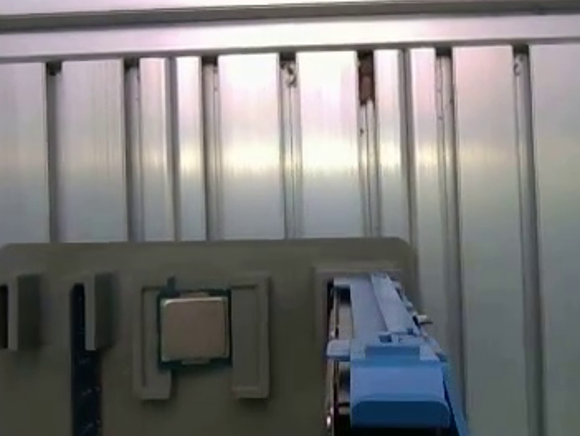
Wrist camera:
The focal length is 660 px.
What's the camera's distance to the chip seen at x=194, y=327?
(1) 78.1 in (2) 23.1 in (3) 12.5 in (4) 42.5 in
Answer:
(3) 12.5 in
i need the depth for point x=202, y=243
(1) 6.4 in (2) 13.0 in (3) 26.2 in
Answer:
(2) 13.0 in
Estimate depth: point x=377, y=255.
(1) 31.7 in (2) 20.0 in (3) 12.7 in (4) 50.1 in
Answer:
(3) 12.7 in
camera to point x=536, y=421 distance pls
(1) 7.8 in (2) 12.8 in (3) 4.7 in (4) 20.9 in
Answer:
(2) 12.8 in
